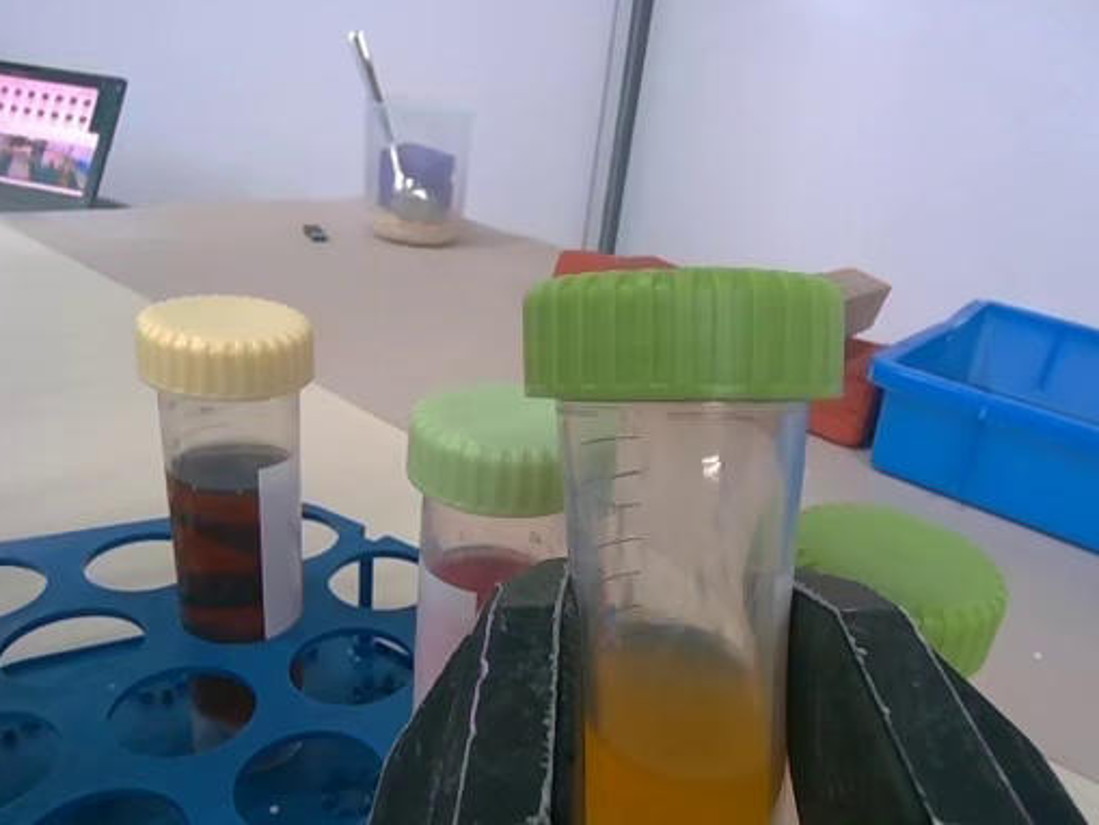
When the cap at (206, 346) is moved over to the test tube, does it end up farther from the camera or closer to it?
closer

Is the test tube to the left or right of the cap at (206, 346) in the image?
right

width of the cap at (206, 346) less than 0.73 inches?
No

